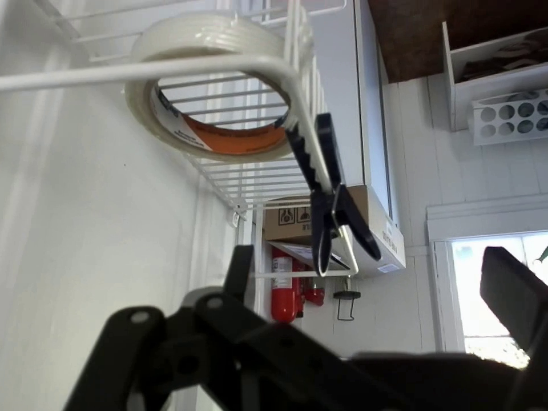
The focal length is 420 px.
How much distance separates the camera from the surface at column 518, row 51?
1.453 m

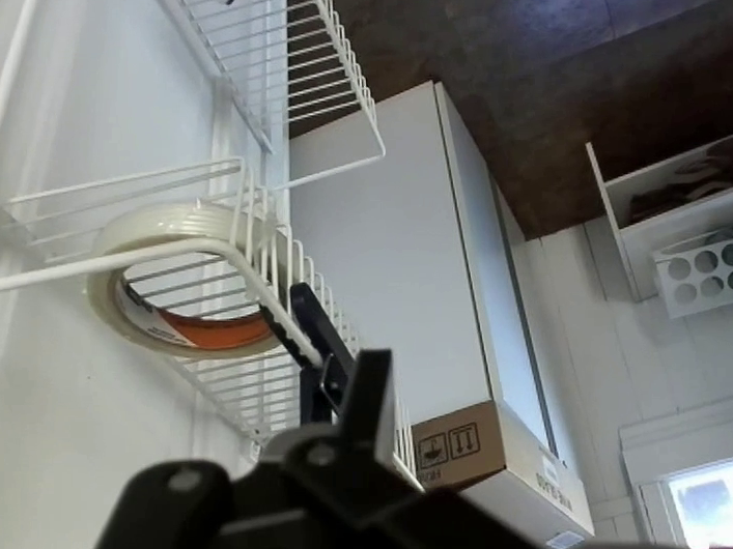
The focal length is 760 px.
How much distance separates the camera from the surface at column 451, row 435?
1.150 m

